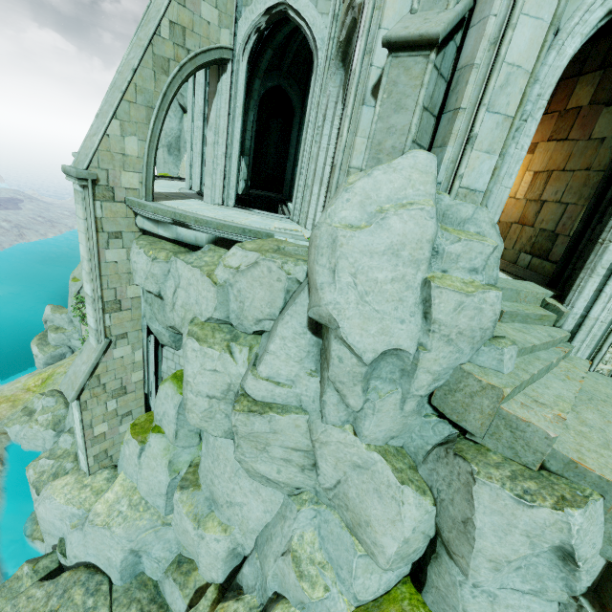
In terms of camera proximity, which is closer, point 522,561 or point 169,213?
point 522,561

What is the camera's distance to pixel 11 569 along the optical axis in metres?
12.7

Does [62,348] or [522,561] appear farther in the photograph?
[62,348]

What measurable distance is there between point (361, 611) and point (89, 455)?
9826 mm

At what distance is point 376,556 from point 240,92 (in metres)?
12.3

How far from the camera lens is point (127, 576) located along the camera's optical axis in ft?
30.3

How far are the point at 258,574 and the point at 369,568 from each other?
120 inches

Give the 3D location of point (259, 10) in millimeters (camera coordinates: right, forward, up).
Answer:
(-1329, 8766, 8451)

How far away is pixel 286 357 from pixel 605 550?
15.9 feet

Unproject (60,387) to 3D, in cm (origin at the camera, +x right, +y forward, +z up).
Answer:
(-773, 964, -258)

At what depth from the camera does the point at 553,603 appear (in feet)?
13.6

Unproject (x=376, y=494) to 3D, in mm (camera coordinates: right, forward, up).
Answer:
(1137, 4949, -3055)

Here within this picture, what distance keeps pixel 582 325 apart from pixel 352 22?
7.92 meters

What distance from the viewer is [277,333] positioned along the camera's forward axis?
568cm

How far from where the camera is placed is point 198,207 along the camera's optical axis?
9.55 m

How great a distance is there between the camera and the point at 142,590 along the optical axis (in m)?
9.23

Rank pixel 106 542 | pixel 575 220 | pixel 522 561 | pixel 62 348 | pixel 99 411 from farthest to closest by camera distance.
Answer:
pixel 62 348, pixel 99 411, pixel 106 542, pixel 575 220, pixel 522 561

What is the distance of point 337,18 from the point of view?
26.1ft

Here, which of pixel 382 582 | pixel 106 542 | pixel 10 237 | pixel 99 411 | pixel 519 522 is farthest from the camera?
pixel 10 237

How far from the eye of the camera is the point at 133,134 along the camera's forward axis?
8.04 metres

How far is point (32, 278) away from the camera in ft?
126

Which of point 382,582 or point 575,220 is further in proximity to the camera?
point 575,220

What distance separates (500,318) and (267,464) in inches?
220
